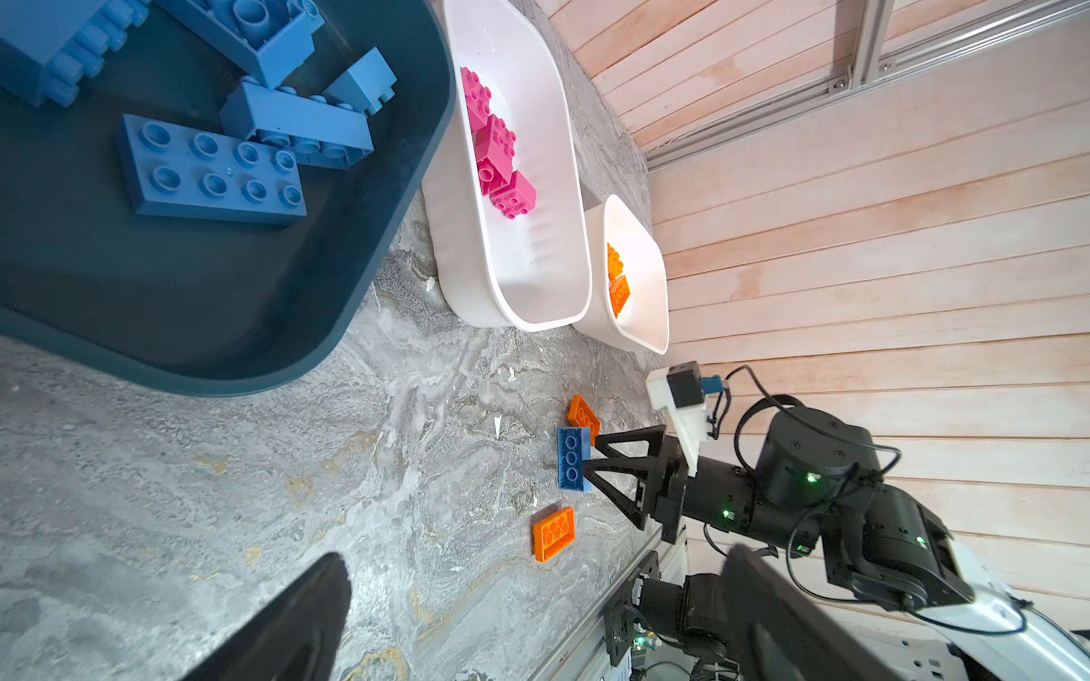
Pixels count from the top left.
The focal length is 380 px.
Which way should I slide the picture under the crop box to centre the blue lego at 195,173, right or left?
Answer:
Right
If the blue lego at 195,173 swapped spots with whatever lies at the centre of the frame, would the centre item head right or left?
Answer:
Left
